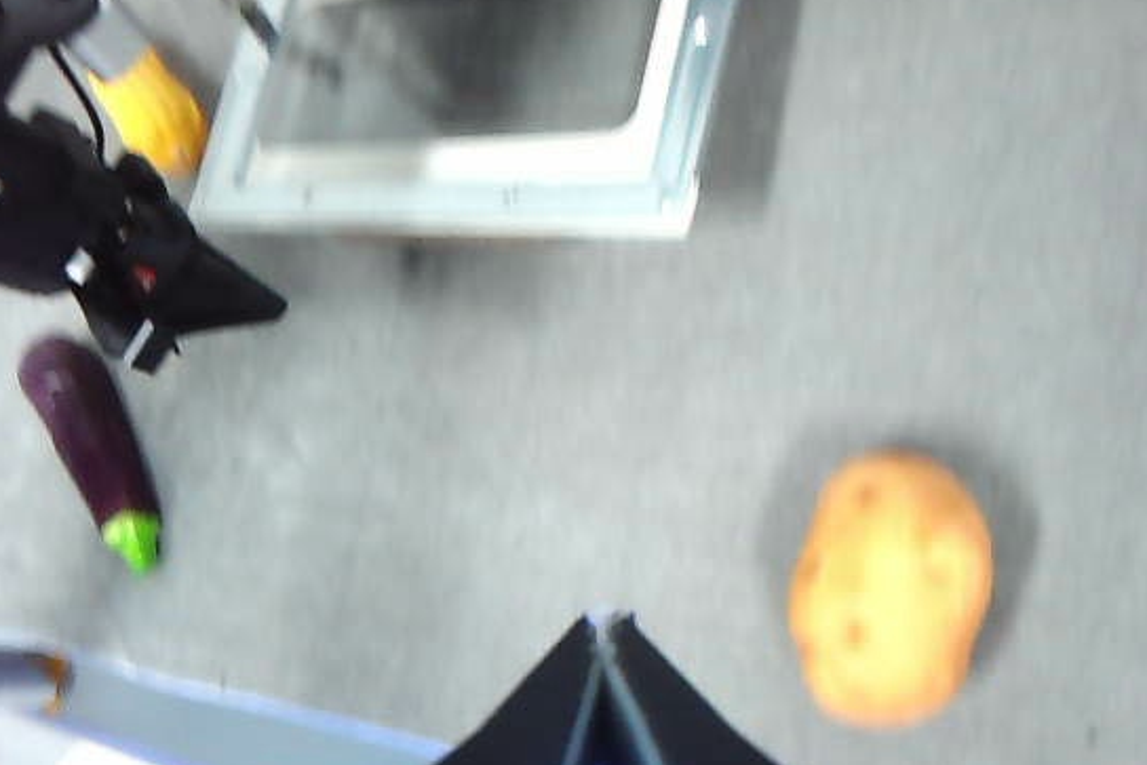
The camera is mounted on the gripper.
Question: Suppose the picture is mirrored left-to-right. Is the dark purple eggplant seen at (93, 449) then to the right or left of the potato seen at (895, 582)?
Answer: right

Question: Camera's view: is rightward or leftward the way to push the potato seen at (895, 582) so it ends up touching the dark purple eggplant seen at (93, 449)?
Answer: leftward

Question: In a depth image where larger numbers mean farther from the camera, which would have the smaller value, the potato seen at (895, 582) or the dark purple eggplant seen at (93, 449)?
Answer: the potato

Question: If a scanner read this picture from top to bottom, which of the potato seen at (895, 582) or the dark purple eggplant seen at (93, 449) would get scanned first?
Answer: the dark purple eggplant

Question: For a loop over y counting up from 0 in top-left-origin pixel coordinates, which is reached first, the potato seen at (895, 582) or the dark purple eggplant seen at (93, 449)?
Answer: the dark purple eggplant

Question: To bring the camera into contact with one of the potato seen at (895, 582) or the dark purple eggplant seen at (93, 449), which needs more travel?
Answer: the dark purple eggplant

